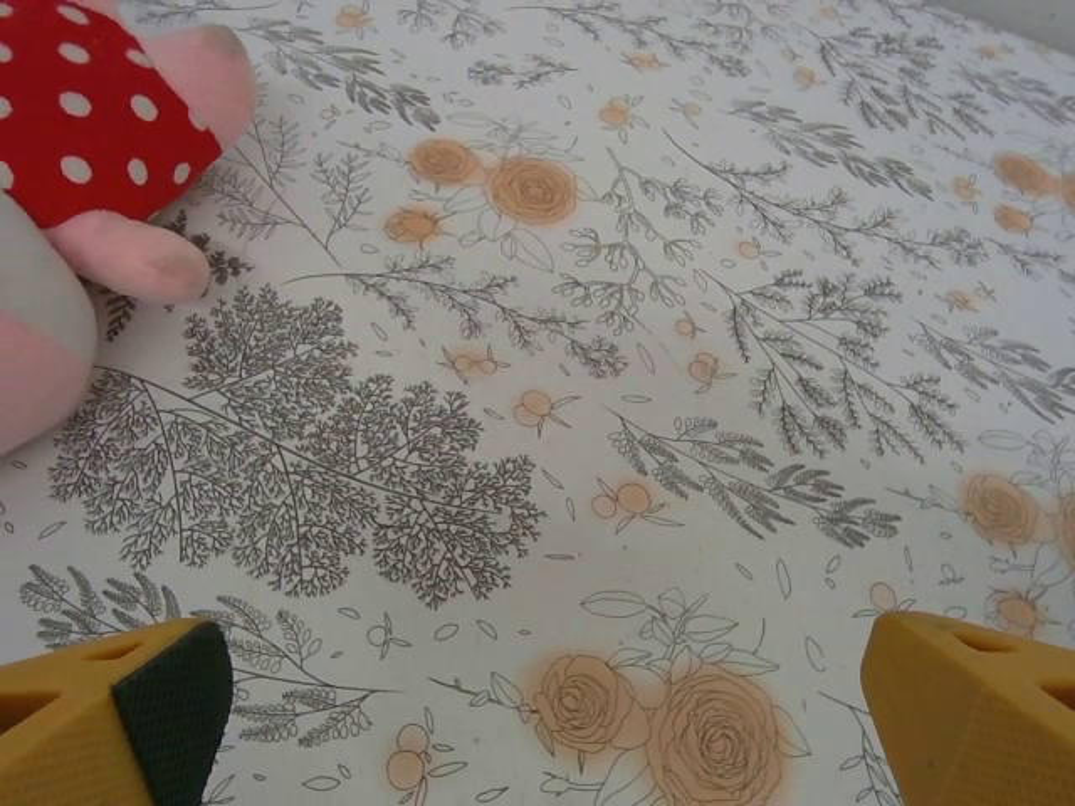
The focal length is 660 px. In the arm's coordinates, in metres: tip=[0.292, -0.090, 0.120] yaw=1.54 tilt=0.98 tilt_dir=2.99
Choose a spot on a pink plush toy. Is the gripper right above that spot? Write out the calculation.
Pink plush toy: pixel (99, 135)
Going straight down, the gripper lands at: (480, 721)
Error right in the picture ≈ -0.128 m
Error up in the picture ≈ 0.158 m
Picture right, in the arm's axes = (cos(yaw), sin(yaw)) = (cos(1.54), sin(1.54)) = (0.031, 1.000)
Picture up, in the arm's axes = (-sin(yaw), cos(yaw)) = (-1.000, 0.031)
Move = error right × picture right + error up × picture up = -0.128 × (0.031, 1.000) + 0.158 × (-1.000, 0.031) = (-0.162, -0.123) m
Goal = tip + move = (0.292, -0.090) + (-0.162, -0.123) = (0.130, -0.213) m
Distance to move = √((-0.162)² + (-0.123)²) = 0.203 m
Lined up (within 0.02 m)? 0.203 ≥ 0.02, so no
